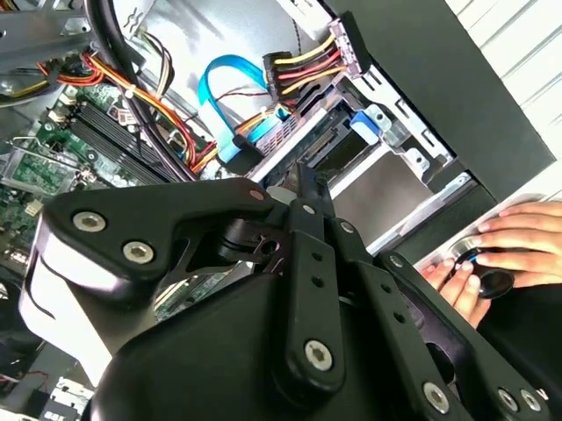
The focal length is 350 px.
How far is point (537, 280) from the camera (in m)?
0.378
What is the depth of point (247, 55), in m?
0.310
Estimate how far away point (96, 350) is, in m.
0.066
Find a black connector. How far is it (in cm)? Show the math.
Pixel: (349, 43)
Endpoints: (340, 18), (363, 74)
Size in pixels = √((363 − 340)² + (74 − 18)²) = 61 px
True size ≈ 2.3 cm
Depth = focal length × true size ÷ size in pixels = 350 × 2.3 ÷ 61 = 13.2 cm
